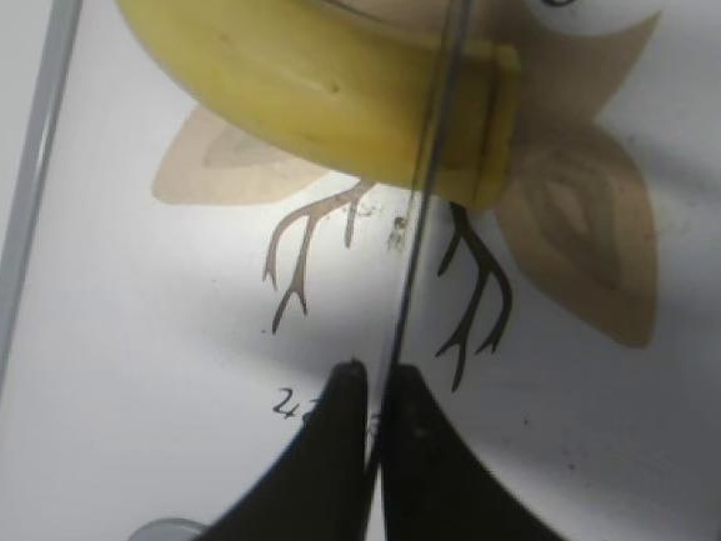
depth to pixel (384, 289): 16.0 cm
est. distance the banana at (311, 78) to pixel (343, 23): 1.3 cm
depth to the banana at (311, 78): 11.9 cm
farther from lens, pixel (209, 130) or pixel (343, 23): pixel (209, 130)
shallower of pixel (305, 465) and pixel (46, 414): pixel (305, 465)
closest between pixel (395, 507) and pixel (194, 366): pixel (395, 507)
